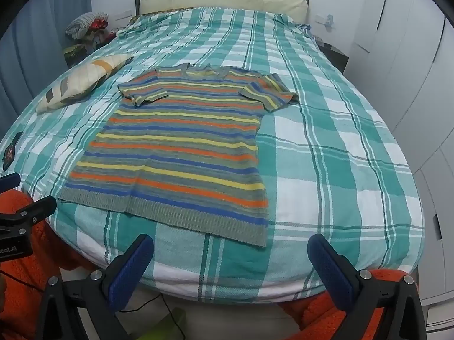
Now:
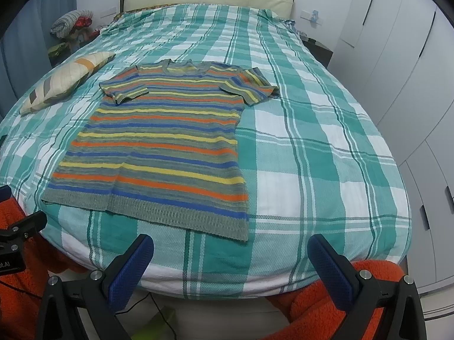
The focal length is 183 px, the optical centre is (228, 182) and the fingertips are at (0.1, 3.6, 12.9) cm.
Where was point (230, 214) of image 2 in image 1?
[249, 220]
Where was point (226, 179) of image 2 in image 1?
[246, 185]
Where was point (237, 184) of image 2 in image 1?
[257, 190]
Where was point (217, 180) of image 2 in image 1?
[237, 185]
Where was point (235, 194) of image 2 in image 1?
[255, 200]
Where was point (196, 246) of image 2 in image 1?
[214, 250]
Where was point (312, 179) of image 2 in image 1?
[330, 187]
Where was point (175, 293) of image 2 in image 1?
[189, 296]
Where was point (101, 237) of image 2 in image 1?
[117, 238]
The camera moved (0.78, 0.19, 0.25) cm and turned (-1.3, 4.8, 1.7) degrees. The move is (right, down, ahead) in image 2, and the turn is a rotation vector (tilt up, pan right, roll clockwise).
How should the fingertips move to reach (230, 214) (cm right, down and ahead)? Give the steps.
Match in image 1: (249, 220)
Lens distortion: small
With the camera's turn undone = (249, 220) rotated by (1.3, -4.8, -1.7) degrees = (235, 215)
Shift in x = 235 - 230 = 5 px, too small to triangulate
Estimated depth ~ 25.8 cm
Right of the camera = (x - centre x) * depth / focal length = (230 - 228) * 25.8 / 183 = 0.3 cm
Down from the camera = (y - centre y) * depth / focal length = (214 - 182) * 25.8 / 183 = 4.5 cm
Offset = (right, down, depth) - fingertips = (0.3, 4.5, 25.8) - (0.1, 3.6, 12.9) = (0.2, 0.9, 12.9) cm
Between the fingers? no
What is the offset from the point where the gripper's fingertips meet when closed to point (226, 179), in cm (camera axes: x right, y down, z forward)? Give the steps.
Match in image 1: (246, 185)
Lens distortion: small
With the camera's turn undone = (246, 185) rotated by (1.3, -4.8, -1.7) degrees = (231, 181)
Shift in x = 231 - 226 = 5 px, too small to triangulate
Estimated depth ~ 28.6 cm
Right of the camera = (x - centre x) * depth / focal length = (226 - 228) * 28.6 / 183 = -0.3 cm
Down from the camera = (y - centre y) * depth / focal length = (179 - 182) * 28.6 / 183 = -0.5 cm
Offset = (right, down, depth) - fingertips = (-0.3, -0.5, 28.6) - (0.1, 3.6, 12.9) = (-0.4, -4.1, 15.7) cm
Between the fingers? no
